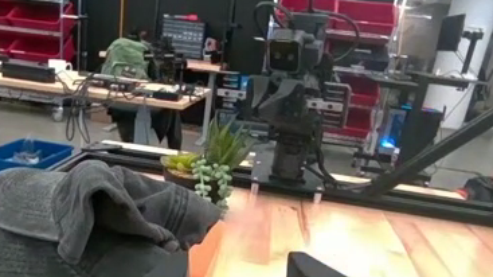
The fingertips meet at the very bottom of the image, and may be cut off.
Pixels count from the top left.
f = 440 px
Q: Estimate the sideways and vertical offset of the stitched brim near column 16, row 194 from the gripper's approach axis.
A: 151 millimetres left; 54 millimetres down
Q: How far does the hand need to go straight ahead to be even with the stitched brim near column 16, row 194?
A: around 214 millimetres
